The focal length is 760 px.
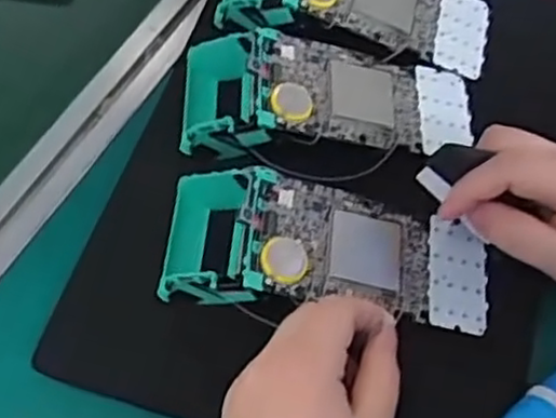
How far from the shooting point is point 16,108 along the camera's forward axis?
21.57 inches

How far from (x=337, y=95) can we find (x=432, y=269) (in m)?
0.114

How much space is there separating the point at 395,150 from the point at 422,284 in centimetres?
8.3

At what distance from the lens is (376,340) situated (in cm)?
37.5

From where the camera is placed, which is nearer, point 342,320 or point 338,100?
point 342,320

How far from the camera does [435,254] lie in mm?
417

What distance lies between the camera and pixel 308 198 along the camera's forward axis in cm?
40.9

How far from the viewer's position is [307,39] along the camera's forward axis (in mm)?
458

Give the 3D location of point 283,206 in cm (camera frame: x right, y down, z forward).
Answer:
(0.3, -0.1, 40.2)

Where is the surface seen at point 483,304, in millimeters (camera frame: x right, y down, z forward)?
(110, 51, 411)

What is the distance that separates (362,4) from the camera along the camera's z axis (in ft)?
1.564

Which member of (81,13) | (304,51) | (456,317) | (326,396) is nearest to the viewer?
(326,396)

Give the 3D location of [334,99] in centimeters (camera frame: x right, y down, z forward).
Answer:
(3.2, -6.3, 44.1)

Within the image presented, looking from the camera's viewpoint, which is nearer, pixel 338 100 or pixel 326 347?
pixel 326 347

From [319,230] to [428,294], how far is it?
2.64 inches

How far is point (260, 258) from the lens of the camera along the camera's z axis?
38.4 cm

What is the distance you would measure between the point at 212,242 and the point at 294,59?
0.387 feet

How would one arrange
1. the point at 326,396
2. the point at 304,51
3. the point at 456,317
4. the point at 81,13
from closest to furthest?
1. the point at 326,396
2. the point at 456,317
3. the point at 304,51
4. the point at 81,13

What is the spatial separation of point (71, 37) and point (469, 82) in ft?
0.912

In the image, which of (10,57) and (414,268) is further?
(10,57)

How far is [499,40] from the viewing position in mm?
508

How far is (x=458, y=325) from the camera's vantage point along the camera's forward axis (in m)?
0.402

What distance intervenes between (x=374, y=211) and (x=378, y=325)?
69 mm
